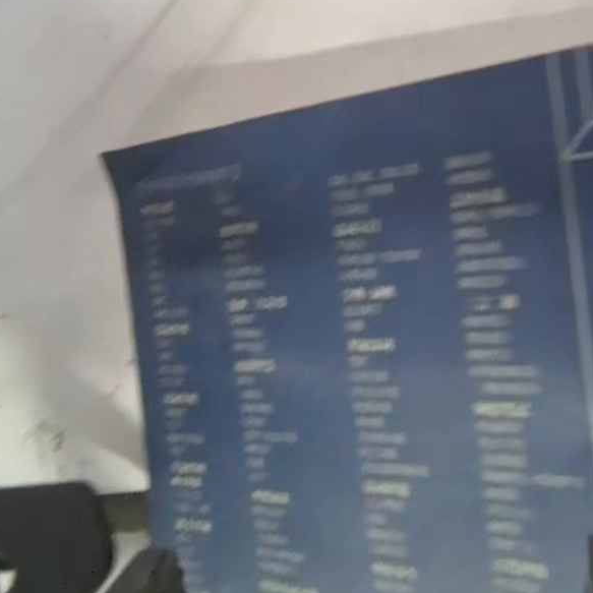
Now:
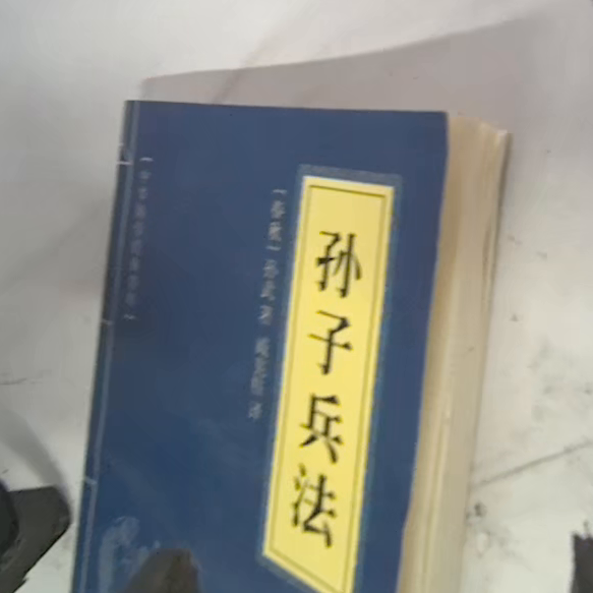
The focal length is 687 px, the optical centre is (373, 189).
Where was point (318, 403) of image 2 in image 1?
moved
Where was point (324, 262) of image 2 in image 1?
moved
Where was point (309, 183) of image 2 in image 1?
moved
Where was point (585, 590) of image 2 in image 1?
on the gripper
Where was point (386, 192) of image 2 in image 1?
moved
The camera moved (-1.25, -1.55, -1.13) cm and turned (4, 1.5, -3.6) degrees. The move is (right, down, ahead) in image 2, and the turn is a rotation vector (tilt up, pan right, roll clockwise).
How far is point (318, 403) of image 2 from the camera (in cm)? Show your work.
Match in image 1: it moved, so can't triangulate
Estimated depth ≈ 16.5 cm
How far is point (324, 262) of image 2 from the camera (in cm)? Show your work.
Match in image 1: it moved, so can't triangulate
Estimated depth ≈ 16.7 cm
